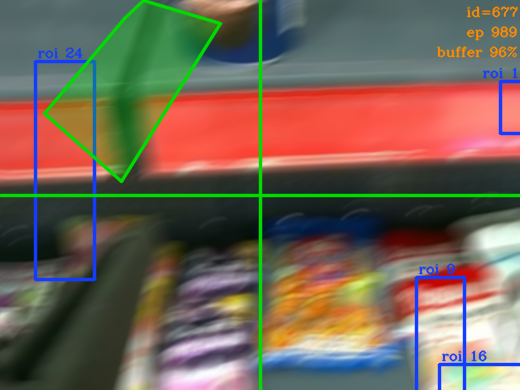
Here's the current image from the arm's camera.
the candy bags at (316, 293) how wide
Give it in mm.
around 151 millimetres

